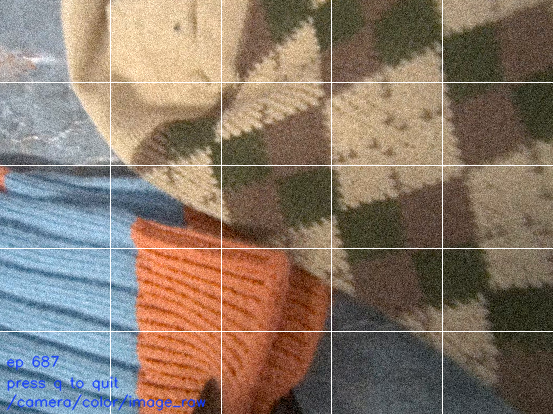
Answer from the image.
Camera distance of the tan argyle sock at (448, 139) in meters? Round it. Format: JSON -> {"answer_m": 0.08}
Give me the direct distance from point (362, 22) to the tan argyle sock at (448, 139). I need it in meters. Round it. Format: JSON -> {"answer_m": 0.03}
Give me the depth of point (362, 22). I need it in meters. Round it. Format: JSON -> {"answer_m": 0.08}
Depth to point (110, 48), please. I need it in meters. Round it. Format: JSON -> {"answer_m": 0.09}
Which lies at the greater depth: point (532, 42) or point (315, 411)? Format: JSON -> {"answer": "point (315, 411)"}
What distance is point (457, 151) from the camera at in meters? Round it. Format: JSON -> {"answer_m": 0.08}
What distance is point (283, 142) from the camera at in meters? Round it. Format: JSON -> {"answer_m": 0.08}
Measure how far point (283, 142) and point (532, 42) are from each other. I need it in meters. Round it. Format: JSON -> {"answer_m": 0.05}
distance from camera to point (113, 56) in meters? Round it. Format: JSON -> {"answer_m": 0.09}
